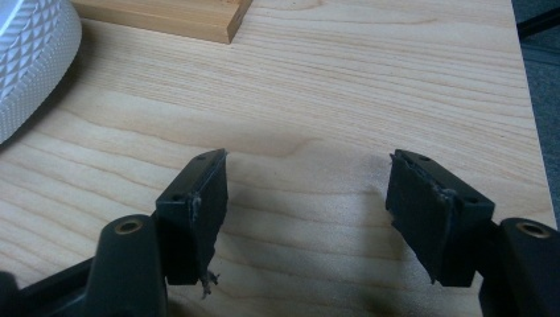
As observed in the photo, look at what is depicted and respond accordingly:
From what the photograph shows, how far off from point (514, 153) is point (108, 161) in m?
0.170

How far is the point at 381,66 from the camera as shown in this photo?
0.146 m

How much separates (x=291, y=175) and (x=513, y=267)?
0.075 meters

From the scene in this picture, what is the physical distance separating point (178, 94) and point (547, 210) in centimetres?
16.0

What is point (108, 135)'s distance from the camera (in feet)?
0.412

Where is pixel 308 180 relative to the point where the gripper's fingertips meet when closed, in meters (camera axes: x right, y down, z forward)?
(0.003, 0.000, 0.002)

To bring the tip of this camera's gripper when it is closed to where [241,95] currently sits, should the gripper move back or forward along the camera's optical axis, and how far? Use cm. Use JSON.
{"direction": "forward", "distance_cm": 2.4}

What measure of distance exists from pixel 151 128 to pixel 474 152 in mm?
140

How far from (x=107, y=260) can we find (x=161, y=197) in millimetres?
17

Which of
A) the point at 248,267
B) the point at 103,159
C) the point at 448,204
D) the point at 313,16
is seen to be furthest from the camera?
the point at 313,16

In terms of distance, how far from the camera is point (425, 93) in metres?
0.137

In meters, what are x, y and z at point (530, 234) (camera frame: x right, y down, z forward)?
(0.052, 0.016, 0.059)

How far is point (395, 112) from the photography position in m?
0.131

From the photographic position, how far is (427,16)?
16.5 centimetres

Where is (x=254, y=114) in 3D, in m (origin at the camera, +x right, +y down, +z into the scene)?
(-0.011, -0.020, 0.131)

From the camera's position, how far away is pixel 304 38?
0.156m

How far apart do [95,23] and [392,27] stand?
0.558ft

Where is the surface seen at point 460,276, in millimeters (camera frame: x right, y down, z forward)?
(44, 28, 69)

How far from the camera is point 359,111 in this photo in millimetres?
131

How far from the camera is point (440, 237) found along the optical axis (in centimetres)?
6.8

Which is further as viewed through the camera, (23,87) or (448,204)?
(23,87)

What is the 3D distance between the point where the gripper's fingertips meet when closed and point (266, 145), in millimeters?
22

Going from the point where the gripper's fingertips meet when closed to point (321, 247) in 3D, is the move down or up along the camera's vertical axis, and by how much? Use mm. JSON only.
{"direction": "down", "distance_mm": 23}

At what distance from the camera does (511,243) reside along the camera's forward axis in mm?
57

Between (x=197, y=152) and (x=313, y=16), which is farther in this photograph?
(x=313, y=16)

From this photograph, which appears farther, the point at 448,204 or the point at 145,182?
the point at 145,182

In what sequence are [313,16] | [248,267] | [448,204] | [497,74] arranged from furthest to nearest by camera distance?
1. [313,16]
2. [497,74]
3. [248,267]
4. [448,204]
